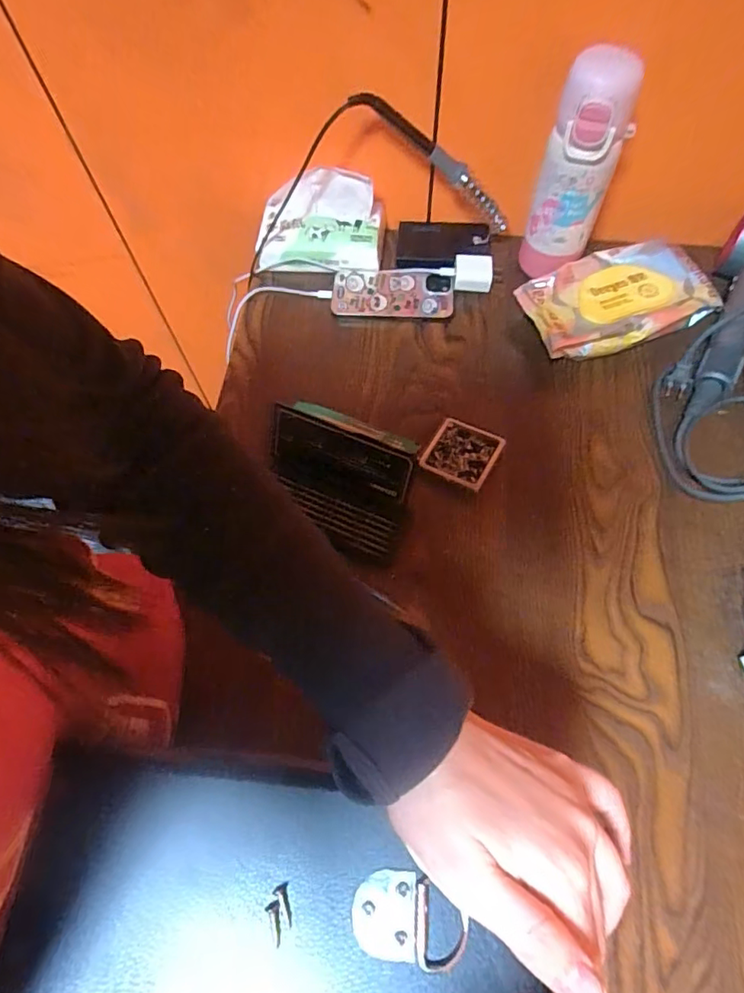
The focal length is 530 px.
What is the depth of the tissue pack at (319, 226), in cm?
61.8
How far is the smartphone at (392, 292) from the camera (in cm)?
61.7
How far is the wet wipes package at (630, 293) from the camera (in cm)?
57.6
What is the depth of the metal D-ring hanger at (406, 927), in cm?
21.4
